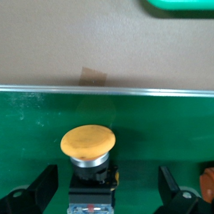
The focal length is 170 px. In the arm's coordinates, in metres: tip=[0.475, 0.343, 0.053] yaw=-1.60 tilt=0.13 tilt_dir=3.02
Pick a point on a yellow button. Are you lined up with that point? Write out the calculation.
Yellow button: pixel (87, 143)
Where the gripper would land: (109, 170)
Error right in the image ≈ -0.014 m
Error up in the image ≈ 0.040 m
Image right, in the arm's axes = (cos(yaw), sin(yaw)) = (cos(-1.60), sin(-1.60)) = (-0.029, -1.000)
Image up, in the arm's axes = (-sin(yaw), cos(yaw)) = (1.000, -0.029)
Move = error right × image right + error up × image up = -0.014 × (-0.029, -1.000) + 0.040 × (1.000, -0.029) = (0.040, 0.013) m
New position = tip + move = (0.475, 0.343) + (0.040, 0.013) = (0.515, 0.356) m
Distance to move = √(0.040² + 0.013²) = 0.042 m
Lined up (within 0.02 m)? 0.042 ≥ 0.02, so no
